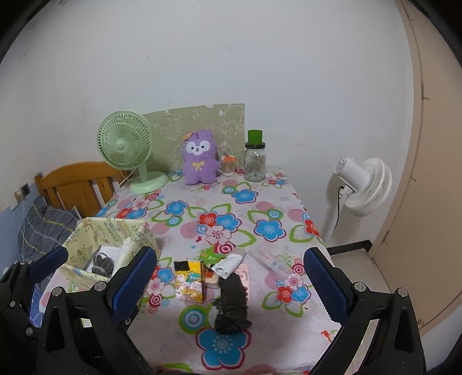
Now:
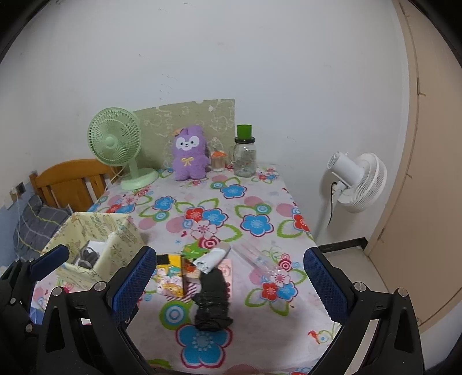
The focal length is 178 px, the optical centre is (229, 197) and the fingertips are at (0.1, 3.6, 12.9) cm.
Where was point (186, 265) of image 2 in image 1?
[205, 271]
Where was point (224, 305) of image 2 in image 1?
[243, 308]
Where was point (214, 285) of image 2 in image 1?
[233, 289]
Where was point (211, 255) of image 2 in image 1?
[228, 260]
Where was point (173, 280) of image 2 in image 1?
[192, 286]
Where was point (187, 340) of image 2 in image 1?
[207, 343]
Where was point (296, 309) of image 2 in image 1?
[310, 311]
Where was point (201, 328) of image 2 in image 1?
[221, 331]
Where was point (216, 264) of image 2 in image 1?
[234, 269]
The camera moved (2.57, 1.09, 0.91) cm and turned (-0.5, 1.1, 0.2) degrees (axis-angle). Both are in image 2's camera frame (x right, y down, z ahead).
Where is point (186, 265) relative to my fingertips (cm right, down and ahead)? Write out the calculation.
Same point in image 1: (205, 271)
Lens distortion: small
Without the rotation = (205, 271) rotated by (0.5, -1.1, -0.2) degrees = (202, 269)
Disparity in x = 202 - 186 = 16 px
Pixels from centre = 202 - 229 = -27 px
Depth = (focal length * move right - pixels from centre * move ahead) / disparity = (178 * 2.57 - (-27) * 0.91) / 16 = (457.46 - (-24.57)) / 16 = 482.03 / 16 = 30.1 cm
Right of the camera: about -7.8 cm
Down from the camera: about 12.3 cm
From the fingertips = (right, down, depth) - fingertips = (-7.8, 12.3, 30.1) - (0.1, 3.6, 12.9) = (-7.9, 8.7, 17.2) cm
Would closing now pinch that exact spot? no
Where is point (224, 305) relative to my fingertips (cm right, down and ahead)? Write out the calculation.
Same point in image 1: (243, 308)
Lens distortion: too large to triangulate
Estimated depth: about 22.9 cm
Right of the camera: about -0.7 cm
Down from the camera: about 15.9 cm
From the fingertips = (right, down, depth) - fingertips = (-0.7, 15.9, 22.9) - (0.1, 3.6, 12.9) = (-0.8, 12.3, 10.0) cm
Would closing now pinch that exact spot? no
